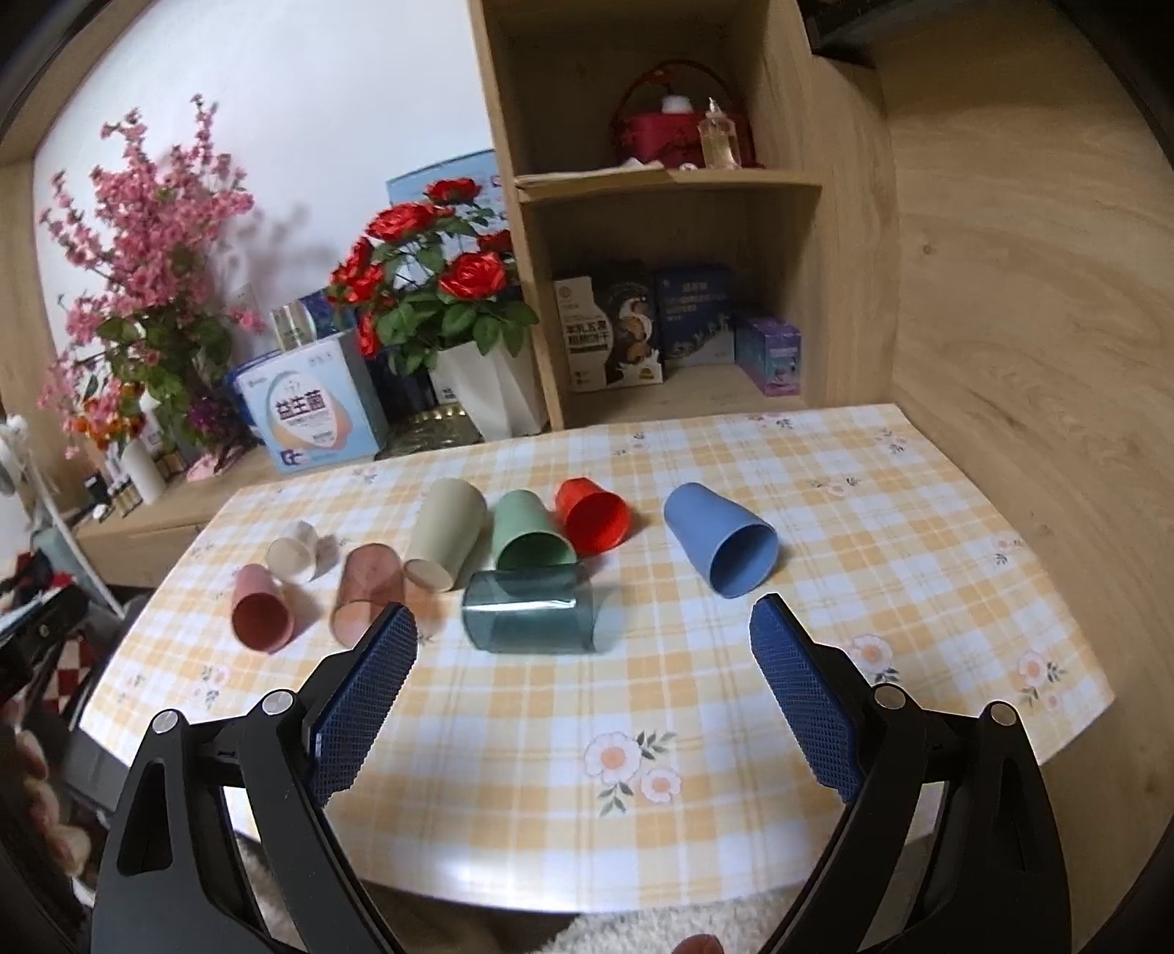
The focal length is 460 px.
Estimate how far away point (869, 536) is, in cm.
39.0
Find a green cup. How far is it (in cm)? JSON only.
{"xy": [527, 541], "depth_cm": 41.0}
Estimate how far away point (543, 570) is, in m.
0.343
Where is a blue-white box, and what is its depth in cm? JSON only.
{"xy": [695, 299], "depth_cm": 81.2}
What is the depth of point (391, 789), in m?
0.256
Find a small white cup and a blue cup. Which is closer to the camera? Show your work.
Small white cup: at (291, 558), depth ≈ 46.2 cm
Blue cup: at (748, 541), depth ≈ 39.0 cm
Depths: 39.0 < 46.2
Closer to the camera: blue cup
